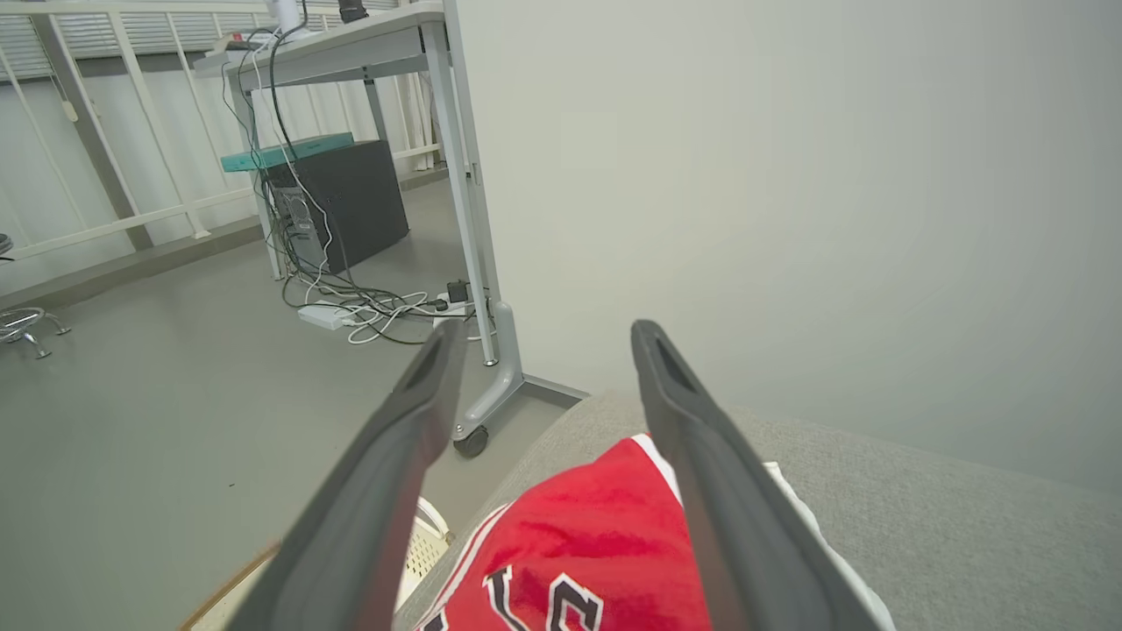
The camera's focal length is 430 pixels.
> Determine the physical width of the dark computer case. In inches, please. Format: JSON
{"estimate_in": 19}
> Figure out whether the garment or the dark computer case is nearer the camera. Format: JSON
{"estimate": "garment"}
